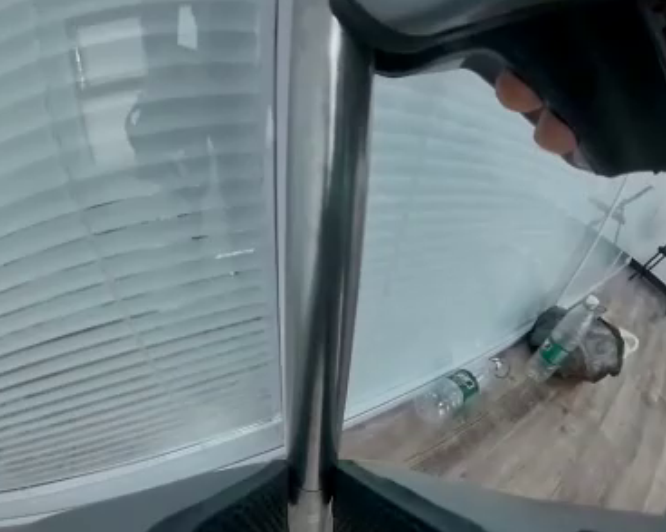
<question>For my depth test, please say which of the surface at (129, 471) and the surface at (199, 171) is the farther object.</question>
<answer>The surface at (129, 471)</answer>
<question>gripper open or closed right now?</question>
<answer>The gripper is closed around something.</answer>
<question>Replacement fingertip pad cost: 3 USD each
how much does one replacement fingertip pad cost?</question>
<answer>3 USD</answer>
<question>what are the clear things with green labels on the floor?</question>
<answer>plastic bottles</answer>
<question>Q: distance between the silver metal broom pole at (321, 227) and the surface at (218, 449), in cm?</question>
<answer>55.0 centimetres</answer>
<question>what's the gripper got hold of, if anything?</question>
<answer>It's holding a shiny silver metal pole.</answer>
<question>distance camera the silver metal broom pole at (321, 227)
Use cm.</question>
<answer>7.7 centimetres</answer>
